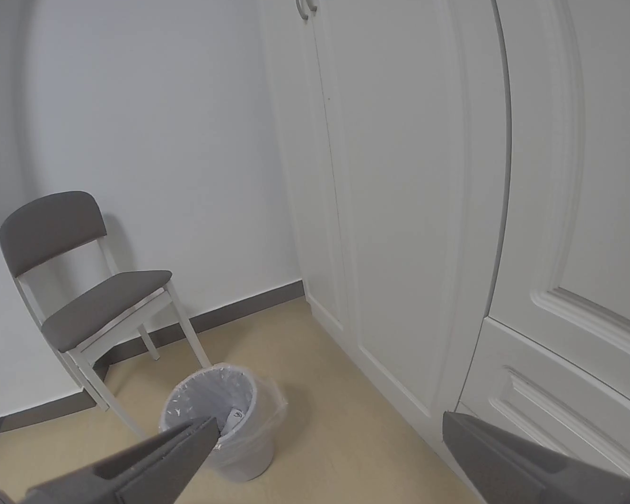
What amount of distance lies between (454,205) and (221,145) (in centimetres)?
97.2

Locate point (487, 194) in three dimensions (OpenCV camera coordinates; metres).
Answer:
(0.195, -0.073, 0.244)

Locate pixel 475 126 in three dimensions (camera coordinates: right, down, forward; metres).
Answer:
(0.177, -0.149, 0.236)

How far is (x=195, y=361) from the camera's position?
916 millimetres

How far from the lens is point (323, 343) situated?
0.923 m

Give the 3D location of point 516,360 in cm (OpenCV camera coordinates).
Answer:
(25.4, 12.5, 22.8)

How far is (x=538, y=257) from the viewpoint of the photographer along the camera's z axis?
0.198 m

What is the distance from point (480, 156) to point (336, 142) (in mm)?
334

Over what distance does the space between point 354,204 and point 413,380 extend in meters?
0.406

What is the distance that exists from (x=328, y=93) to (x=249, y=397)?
0.699m

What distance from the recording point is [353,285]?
2.036ft

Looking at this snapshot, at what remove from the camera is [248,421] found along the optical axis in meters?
0.389

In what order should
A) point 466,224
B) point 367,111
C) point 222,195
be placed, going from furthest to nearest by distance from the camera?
point 222,195 > point 367,111 > point 466,224

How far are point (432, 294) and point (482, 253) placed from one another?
0.122 meters

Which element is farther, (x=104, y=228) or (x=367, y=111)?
(x=104, y=228)

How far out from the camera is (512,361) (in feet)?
0.764

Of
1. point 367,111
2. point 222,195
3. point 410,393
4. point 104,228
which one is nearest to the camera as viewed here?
point 367,111

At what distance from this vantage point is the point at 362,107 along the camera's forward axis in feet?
1.343

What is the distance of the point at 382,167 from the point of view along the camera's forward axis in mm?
409

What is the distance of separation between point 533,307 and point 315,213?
1.992 feet

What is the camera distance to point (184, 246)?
1013 millimetres

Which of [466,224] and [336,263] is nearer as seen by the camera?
[466,224]

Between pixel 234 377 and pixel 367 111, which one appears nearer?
pixel 367 111
